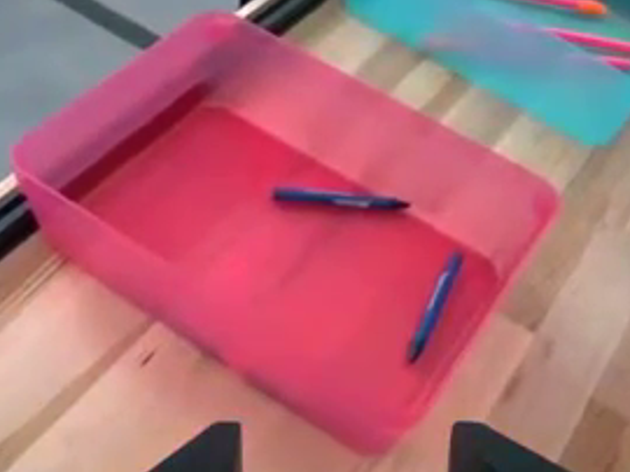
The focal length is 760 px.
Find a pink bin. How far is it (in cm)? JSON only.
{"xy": [225, 120], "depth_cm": 52.7}
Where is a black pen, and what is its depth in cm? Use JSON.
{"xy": [453, 265], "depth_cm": 47.2}
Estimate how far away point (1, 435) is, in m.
0.379
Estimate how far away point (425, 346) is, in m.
0.442
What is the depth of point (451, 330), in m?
0.451
